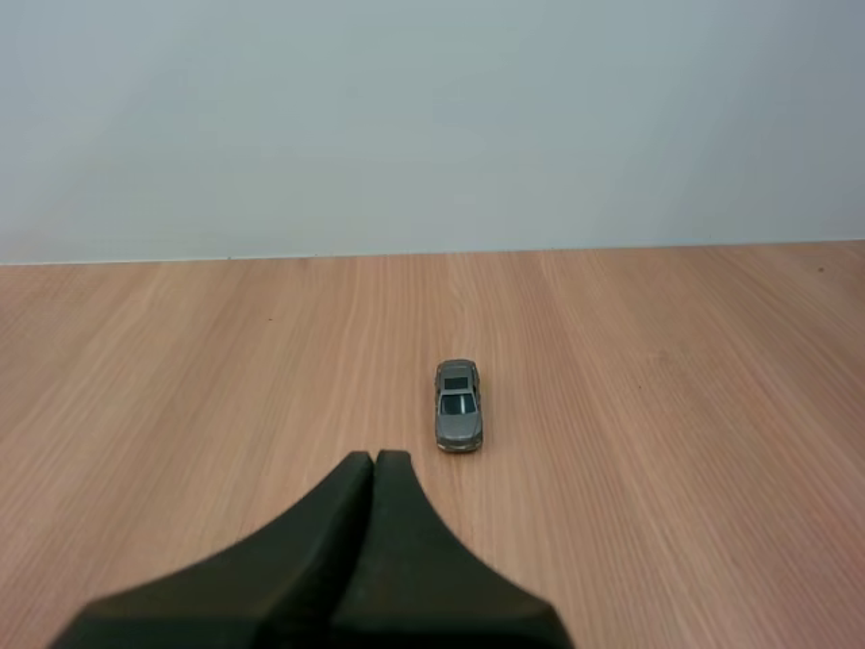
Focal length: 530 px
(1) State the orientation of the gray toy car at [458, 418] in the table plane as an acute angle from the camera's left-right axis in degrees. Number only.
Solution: 89
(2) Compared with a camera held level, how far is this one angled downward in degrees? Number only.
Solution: 35
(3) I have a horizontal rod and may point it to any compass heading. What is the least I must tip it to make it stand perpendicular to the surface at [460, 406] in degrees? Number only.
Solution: 68
